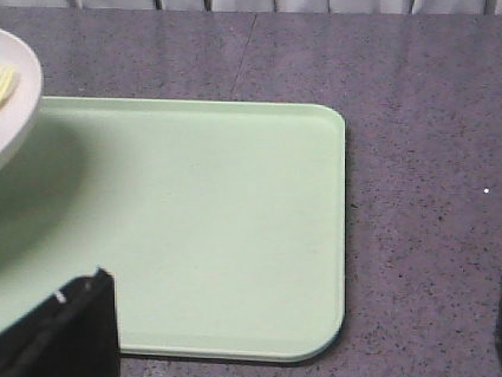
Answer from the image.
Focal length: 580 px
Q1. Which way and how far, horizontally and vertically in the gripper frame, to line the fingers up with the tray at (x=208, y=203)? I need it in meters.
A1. Left by 0.068 meters, then down by 0.121 meters

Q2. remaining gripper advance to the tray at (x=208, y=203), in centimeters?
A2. 30.5 centimeters

